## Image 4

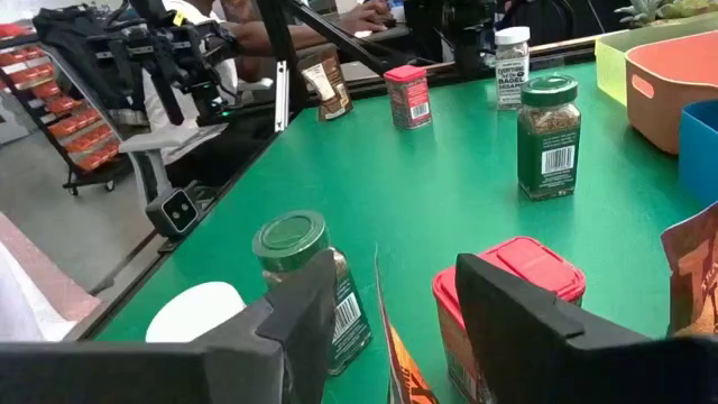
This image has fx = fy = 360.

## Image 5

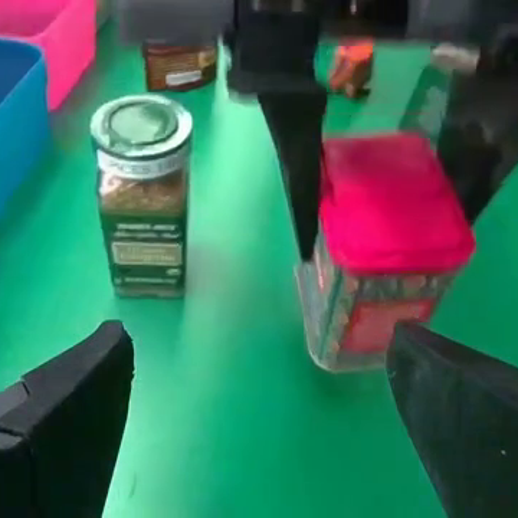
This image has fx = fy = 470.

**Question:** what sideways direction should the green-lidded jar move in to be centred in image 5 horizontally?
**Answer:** right

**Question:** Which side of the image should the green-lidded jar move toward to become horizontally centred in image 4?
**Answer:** left

